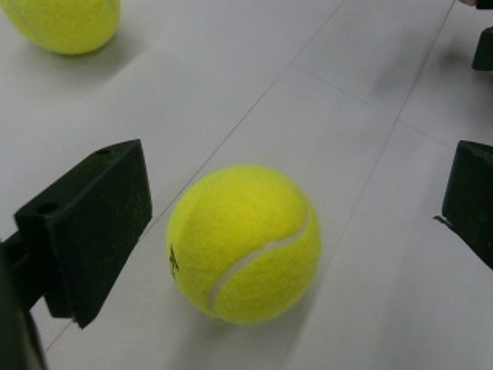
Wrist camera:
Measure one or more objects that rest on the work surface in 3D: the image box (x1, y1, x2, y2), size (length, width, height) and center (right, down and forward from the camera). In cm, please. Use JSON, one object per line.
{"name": "yellow tennis ball", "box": [166, 165, 320, 324], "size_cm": [5.7, 5.5, 6.5], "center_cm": [-0.2, 3.1, 14.7]}

